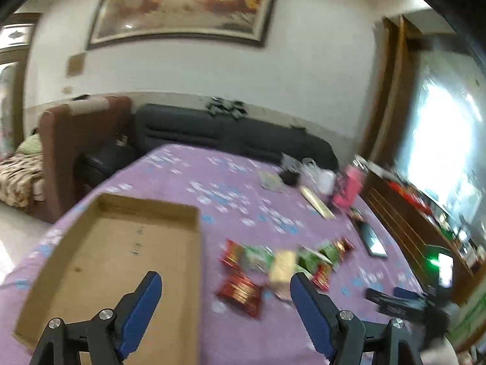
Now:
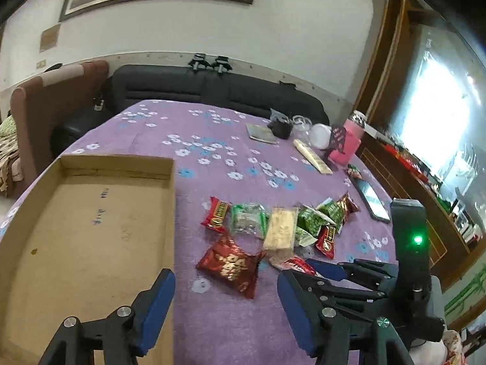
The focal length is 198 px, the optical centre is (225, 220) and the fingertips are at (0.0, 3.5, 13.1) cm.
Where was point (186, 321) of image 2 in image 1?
[204, 333]
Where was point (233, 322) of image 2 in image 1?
[242, 335]
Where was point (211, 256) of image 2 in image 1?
[227, 285]
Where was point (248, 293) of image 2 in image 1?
[256, 314]
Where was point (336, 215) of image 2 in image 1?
[332, 255]
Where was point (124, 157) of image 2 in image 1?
[156, 201]
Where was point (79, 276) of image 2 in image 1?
[118, 294]
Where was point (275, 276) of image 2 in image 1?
[277, 303]
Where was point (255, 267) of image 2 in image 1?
[261, 295]
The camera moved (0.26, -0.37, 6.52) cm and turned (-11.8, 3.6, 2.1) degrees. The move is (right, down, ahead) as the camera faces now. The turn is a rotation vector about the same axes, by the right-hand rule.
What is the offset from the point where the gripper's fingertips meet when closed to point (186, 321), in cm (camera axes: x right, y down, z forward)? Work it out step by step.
Same point in image 1: (204, 333)
Lens distortion: too large to triangulate
Depth by eye ~ 16.2 cm
Right of the camera ~ -3.6 cm
Down from the camera ~ 9.3 cm
From the fingertips = (right, down, depth) - fingertips = (-3.6, 9.3, 16.2) - (0.0, 3.5, 13.1) = (-3.6, 5.8, 3.1) cm
Between the fingers? no
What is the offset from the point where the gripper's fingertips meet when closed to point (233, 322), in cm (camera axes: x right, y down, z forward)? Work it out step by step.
Same point in image 1: (242, 335)
Lens distortion: too large to triangulate
Depth by eye ~ 17.1 cm
Right of the camera ~ 0.8 cm
Down from the camera ~ 9.7 cm
From the fingertips = (right, down, depth) - fingertips = (0.8, 9.7, 17.1) - (0.0, 3.5, 13.1) = (0.8, 6.2, 4.0) cm
Between the fingers? no
